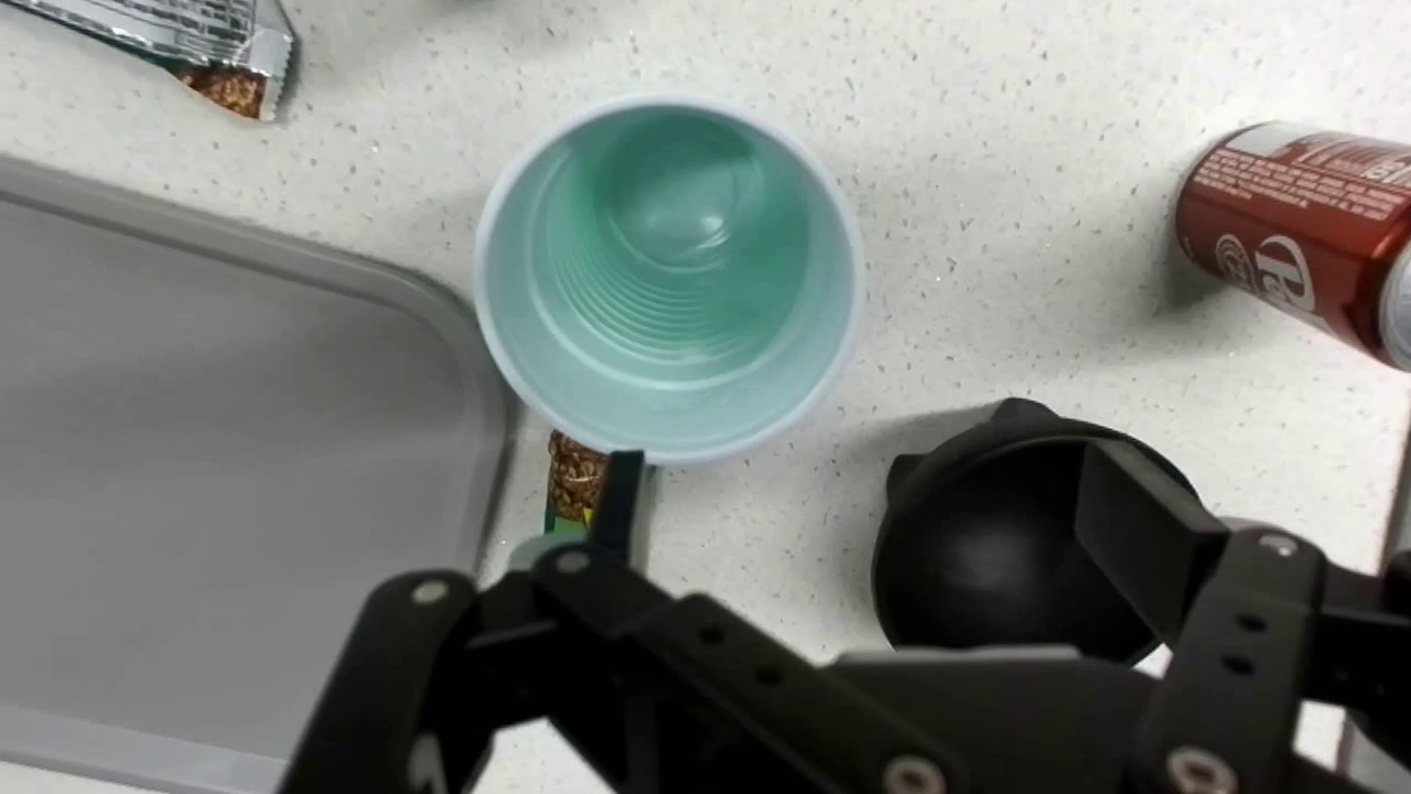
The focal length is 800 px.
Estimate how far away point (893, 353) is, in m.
0.326
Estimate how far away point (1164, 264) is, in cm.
31.1
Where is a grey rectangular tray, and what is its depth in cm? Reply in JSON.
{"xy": [251, 393], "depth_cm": 32.9}
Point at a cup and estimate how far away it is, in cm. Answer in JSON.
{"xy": [668, 285], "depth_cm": 29.4}
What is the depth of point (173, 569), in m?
0.365
